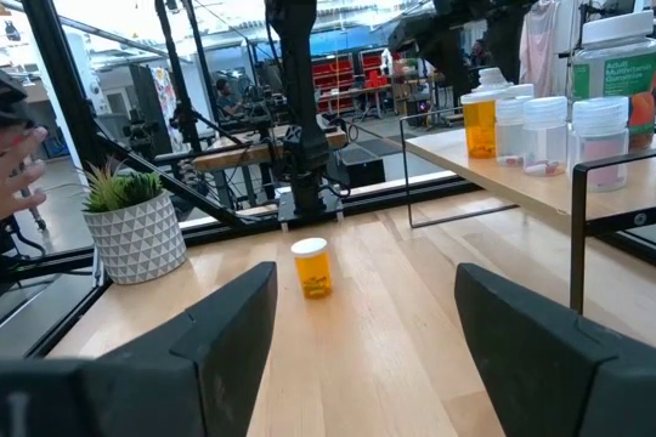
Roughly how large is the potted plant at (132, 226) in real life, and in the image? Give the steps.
Physical span ≈ 16.9 cm
Edges: (116, 176), (150, 278)
Span in pixels = √((150 − 116)² + (278 − 176)²) = 108 px
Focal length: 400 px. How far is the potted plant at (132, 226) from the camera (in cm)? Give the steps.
Distance = focal length × physical span / span in pixels = 400 × 16.9 / 108 = 62.6 cm
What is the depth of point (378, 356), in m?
0.379
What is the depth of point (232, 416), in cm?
7.4
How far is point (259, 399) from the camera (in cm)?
35.0
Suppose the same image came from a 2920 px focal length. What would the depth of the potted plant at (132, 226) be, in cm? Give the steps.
Distance = focal length × physical span / span in pixels = 2920 × 16.9 / 108 = 456.9 cm
